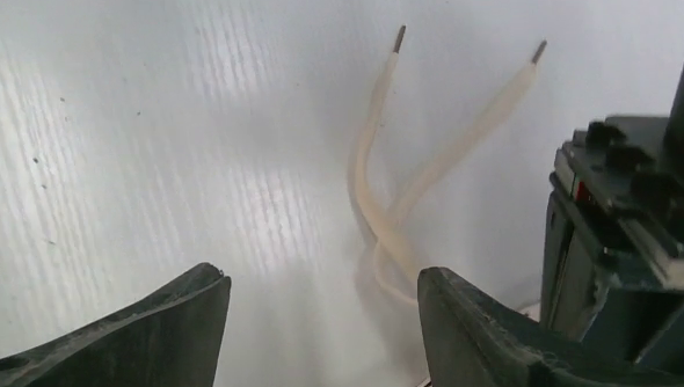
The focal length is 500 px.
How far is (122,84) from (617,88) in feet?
0.892

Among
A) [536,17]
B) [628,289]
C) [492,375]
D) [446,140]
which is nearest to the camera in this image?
[492,375]

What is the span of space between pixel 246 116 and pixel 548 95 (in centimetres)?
17.0

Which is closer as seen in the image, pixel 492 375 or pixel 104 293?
pixel 492 375

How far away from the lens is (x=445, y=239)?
0.846 feet

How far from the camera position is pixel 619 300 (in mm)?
138

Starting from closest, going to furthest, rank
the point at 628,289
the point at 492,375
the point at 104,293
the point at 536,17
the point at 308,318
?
the point at 492,375
the point at 628,289
the point at 104,293
the point at 308,318
the point at 536,17

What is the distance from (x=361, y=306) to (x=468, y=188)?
85 mm

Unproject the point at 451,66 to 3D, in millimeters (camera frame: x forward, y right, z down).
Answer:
(270, 58, -67)

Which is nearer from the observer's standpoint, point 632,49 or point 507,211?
point 507,211

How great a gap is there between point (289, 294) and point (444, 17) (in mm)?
167

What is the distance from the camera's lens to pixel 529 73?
284mm

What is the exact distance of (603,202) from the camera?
12.5 cm

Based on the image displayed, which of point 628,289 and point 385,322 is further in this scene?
point 385,322

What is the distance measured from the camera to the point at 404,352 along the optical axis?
245 millimetres

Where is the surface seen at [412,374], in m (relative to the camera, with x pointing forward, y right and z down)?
(0.245, 0.035, 0.090)

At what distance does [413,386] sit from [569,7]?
0.231 m

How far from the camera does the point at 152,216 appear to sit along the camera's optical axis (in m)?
0.218

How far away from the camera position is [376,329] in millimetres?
242

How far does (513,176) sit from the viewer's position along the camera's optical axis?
0.897ft

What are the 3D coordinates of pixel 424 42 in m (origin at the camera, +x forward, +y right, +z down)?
(0.267, 0.043, -0.079)

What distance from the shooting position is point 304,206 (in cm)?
23.8

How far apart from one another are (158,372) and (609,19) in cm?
31.9
